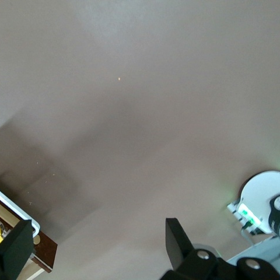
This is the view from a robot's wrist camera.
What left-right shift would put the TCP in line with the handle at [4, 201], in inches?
Looks like 8.7 in to the left.
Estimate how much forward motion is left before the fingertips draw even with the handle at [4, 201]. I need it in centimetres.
Around 31.0 cm forward.
